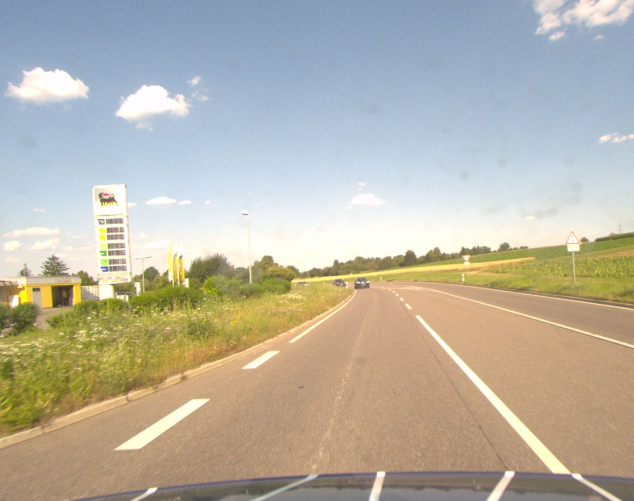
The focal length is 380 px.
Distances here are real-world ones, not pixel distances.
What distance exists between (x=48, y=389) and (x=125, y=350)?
8.18 ft

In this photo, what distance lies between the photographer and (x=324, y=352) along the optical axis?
8.51 m

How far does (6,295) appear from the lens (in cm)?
5714

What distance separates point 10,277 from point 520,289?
60427 millimetres

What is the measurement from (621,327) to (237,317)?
36.8 ft

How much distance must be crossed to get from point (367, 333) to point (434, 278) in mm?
44725

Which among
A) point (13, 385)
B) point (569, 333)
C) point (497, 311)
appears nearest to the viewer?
point (13, 385)

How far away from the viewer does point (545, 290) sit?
18.9 meters

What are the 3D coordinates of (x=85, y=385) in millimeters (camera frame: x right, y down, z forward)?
(-2915, 1778, 5417)

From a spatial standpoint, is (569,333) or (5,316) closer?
(569,333)

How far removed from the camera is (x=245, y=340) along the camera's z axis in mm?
9544

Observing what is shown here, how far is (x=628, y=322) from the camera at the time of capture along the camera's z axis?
9.16 meters

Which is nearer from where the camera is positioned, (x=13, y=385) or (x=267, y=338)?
(x=13, y=385)

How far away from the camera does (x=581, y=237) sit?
57.3 ft

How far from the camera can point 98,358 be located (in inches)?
286

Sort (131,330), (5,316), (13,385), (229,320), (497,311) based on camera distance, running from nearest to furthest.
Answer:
(13,385) → (131,330) → (229,320) → (497,311) → (5,316)

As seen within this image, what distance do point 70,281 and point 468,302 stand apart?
203ft

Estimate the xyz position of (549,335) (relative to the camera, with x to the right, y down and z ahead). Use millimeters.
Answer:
(5647, 2028, 8244)

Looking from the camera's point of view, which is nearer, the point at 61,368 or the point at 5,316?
the point at 61,368

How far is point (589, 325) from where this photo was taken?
9.15 meters

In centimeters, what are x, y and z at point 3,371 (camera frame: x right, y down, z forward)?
(-395, 160, 559)

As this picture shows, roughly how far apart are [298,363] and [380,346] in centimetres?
212

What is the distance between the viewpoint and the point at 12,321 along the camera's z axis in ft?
57.4
